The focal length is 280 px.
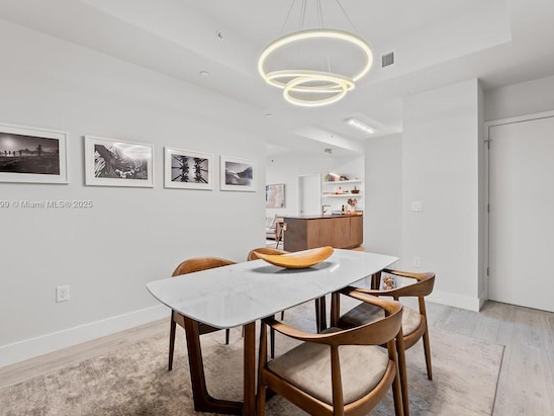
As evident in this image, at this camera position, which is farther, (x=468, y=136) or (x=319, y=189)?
(x=319, y=189)

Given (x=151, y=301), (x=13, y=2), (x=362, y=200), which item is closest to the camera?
(x=13, y=2)

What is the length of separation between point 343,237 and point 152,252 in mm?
5045

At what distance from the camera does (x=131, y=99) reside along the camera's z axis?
9.07 ft

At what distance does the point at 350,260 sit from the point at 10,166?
264cm

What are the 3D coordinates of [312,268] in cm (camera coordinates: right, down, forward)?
(25, 42, 198)

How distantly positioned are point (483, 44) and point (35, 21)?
360 centimetres

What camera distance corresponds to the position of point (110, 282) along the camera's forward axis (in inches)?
105

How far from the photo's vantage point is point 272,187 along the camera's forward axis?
9.92m

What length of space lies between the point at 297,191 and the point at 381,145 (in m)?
4.16

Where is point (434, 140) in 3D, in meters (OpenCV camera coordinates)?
(1.84, -0.79, 3.25)

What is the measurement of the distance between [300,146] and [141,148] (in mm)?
4765

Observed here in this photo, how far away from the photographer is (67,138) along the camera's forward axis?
2397mm

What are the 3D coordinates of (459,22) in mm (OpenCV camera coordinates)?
(1687, -1707, 2548)

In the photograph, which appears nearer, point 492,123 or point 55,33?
point 55,33

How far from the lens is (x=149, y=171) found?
9.48ft

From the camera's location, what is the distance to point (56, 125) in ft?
7.73

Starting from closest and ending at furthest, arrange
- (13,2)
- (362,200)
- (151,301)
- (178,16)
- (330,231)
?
(13,2) < (178,16) < (151,301) < (330,231) < (362,200)

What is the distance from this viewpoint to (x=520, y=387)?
1744 mm

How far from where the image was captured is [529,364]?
1.97 m

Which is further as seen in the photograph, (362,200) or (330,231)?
(362,200)

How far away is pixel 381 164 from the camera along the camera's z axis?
17.8 ft

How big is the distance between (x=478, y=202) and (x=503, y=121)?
1.01m
